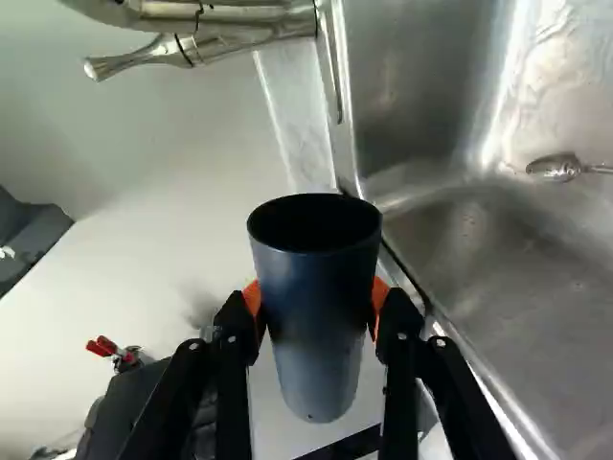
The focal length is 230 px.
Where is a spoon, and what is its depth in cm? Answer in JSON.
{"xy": [556, 168], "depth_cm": 26.3}
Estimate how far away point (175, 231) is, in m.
0.51
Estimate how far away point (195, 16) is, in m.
0.20
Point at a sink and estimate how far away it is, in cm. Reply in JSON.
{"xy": [450, 315], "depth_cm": 24.0}
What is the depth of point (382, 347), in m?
0.13
